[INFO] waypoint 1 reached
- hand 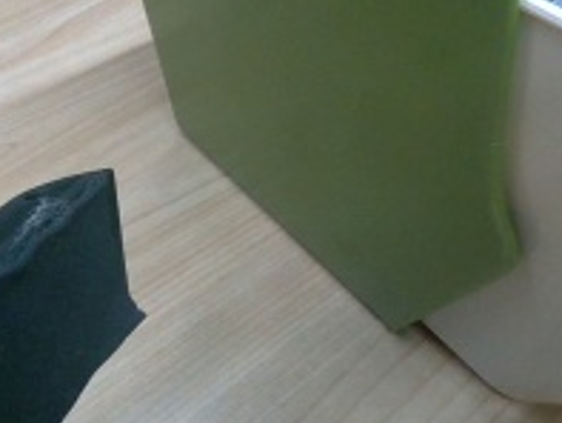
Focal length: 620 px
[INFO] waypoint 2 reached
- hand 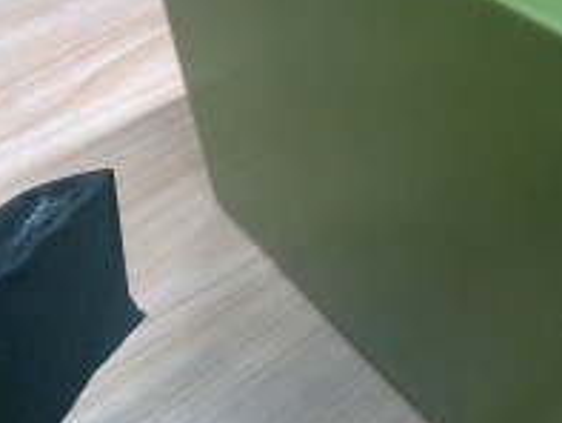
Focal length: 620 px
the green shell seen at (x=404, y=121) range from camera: 103 millimetres
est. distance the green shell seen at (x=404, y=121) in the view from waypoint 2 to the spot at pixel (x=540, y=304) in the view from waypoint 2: 38 millimetres
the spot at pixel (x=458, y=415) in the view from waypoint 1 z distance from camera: 164 millimetres
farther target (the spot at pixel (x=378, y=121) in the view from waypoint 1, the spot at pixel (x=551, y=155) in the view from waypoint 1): the spot at pixel (x=378, y=121) in the view from waypoint 1
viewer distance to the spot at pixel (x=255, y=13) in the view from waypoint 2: 128 millimetres
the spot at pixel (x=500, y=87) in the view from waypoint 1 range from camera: 92 millimetres
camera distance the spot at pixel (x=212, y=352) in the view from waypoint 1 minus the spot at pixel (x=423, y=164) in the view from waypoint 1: 63 millimetres
